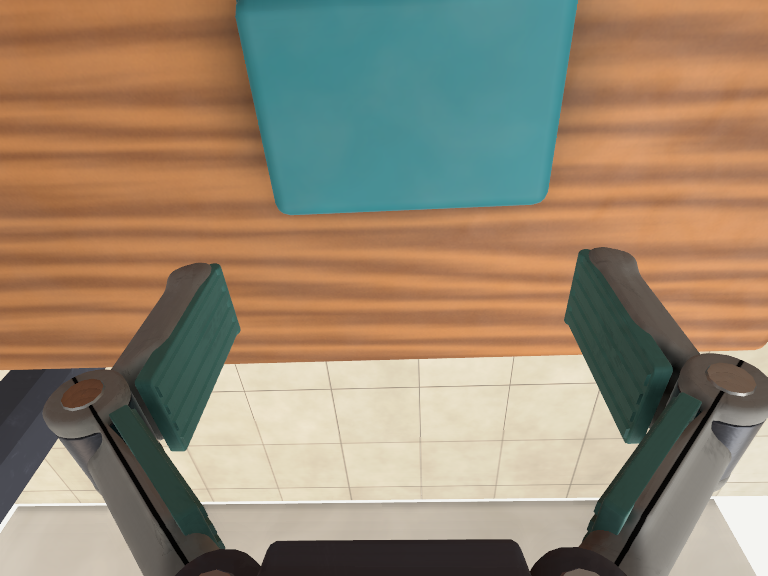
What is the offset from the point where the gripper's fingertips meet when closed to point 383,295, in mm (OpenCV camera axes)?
(-4, 5, 200)

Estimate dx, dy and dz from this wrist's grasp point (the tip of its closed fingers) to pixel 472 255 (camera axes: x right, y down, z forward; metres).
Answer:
(0.055, -0.022, 0.179)

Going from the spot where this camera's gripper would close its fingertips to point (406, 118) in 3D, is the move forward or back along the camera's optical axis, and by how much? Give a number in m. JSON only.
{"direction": "forward", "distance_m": 0.077}

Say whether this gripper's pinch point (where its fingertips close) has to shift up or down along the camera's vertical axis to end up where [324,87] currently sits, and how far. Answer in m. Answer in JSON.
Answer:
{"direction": "up", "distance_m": 0.088}

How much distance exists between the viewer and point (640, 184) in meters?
0.283

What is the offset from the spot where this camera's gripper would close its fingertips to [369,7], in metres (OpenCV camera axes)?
(-0.010, -0.112, 0.052)

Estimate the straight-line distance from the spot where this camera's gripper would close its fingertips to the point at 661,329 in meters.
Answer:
0.066

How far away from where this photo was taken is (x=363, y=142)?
0.221 metres

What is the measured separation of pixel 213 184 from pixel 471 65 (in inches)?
6.65

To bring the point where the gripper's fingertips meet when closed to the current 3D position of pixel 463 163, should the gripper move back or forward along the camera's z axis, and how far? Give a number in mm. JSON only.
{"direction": "forward", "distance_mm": 89}

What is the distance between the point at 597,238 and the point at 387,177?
0.156m

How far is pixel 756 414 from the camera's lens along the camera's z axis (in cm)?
8.1

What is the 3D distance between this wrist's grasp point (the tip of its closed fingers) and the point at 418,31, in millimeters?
119

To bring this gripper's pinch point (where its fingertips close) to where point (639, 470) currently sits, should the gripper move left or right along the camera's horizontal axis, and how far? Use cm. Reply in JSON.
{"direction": "right", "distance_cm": 3.6}

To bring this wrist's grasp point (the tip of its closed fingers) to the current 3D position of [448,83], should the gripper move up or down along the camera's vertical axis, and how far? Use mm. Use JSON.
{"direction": "up", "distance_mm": 88}

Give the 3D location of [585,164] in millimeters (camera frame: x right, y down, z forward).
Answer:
(117, -72, 276)

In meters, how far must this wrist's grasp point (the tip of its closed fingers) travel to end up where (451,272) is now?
0.192

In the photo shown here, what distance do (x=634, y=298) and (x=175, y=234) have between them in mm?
282

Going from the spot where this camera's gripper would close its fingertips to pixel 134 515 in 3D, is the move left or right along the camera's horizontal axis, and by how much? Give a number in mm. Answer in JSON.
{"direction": "left", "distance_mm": 46}

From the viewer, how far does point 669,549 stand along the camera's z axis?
0.073 m
